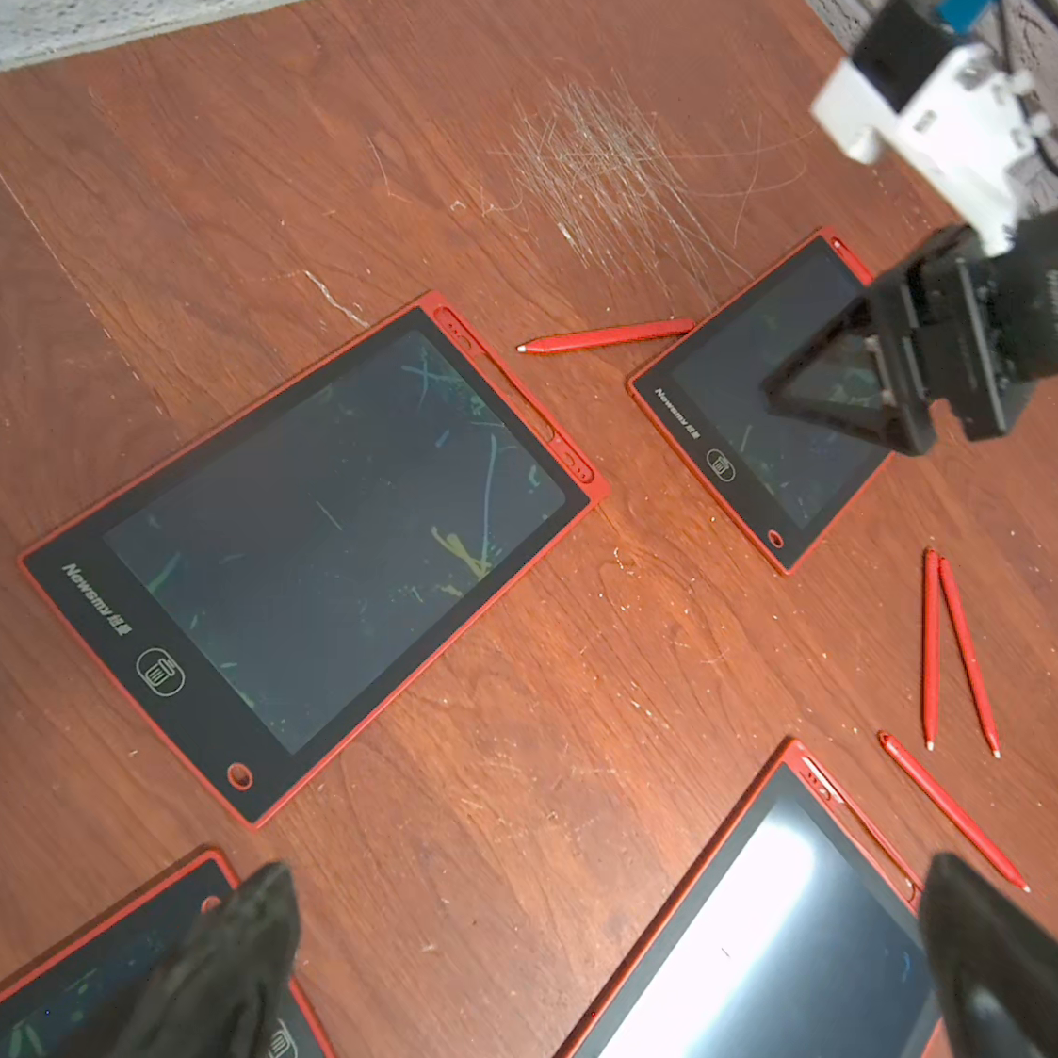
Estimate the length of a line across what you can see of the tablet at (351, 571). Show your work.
True size ≈ 14.2 cm
Edge pixels: (225, 424), (429, 661)
Size in the image = √((429 - 225)² + (661 - 424)²) = 313 px
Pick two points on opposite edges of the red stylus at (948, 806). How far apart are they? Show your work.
True size ≈ 11.8 cm
Edge pixels: (880, 733), (1028, 891)
Size in the image = √((1028 - 880)² + (891 - 733)²) = 216 px
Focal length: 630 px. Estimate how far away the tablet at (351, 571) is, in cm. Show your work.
Depth = focal length · true size / size in the image = 630 · 14.2 / 313 = 28.6 cm
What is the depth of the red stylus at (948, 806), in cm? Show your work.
Depth = focal length · true size / size in the image = 630 · 11.8 / 216 = 34.4 cm
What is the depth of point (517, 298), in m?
0.366
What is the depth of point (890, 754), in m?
0.354
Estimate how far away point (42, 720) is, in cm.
24.8
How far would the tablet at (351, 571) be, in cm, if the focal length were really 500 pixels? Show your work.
Depth = focal length · true size / size in the image = 500 · 14.2 / 313 = 22.7 cm
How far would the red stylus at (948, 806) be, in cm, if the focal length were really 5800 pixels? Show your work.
Depth = focal length · true size / size in the image = 5800 · 11.8 / 216 = 316.9 cm
